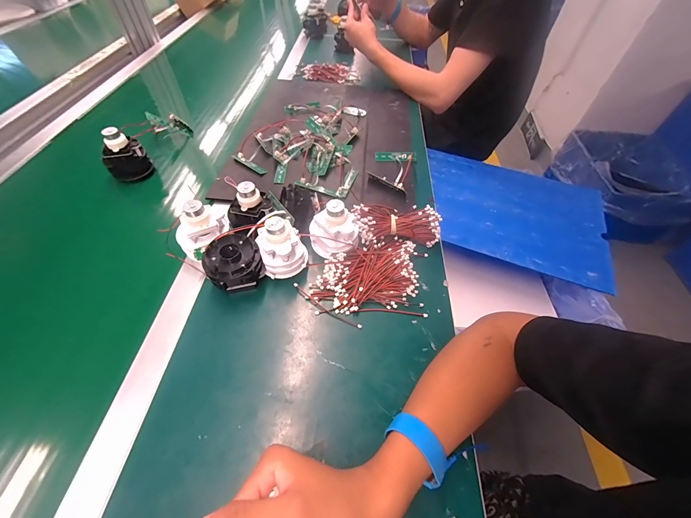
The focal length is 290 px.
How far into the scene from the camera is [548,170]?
5.825 ft

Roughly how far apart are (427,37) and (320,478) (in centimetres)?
125.4

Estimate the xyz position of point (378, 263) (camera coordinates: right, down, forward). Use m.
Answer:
(0.046, 0.007, 0.416)

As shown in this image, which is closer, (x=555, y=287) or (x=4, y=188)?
(x=4, y=188)

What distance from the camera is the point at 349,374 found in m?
0.346

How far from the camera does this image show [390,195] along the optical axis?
0.528m

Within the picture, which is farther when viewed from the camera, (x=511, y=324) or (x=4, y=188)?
(x=4, y=188)

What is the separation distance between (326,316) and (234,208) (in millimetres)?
202

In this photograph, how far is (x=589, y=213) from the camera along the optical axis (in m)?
0.757

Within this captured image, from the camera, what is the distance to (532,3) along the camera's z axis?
2.200 ft

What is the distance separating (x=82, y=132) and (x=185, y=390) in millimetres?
668

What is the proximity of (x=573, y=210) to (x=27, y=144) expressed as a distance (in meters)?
1.244

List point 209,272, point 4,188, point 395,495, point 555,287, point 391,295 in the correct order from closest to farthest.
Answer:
point 395,495 < point 209,272 < point 391,295 < point 4,188 < point 555,287

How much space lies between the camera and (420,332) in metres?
0.377

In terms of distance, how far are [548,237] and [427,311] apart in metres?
0.506

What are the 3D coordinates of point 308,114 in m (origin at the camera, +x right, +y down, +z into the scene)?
(-0.079, -0.308, 0.627)

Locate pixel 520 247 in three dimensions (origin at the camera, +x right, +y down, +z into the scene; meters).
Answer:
(0.406, -0.026, 0.682)

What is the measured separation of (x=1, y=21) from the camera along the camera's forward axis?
991mm

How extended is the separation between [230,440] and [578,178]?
1.965m

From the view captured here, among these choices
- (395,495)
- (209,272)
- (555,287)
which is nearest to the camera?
(395,495)

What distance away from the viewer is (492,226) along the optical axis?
730 millimetres

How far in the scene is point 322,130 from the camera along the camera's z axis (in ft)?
1.975
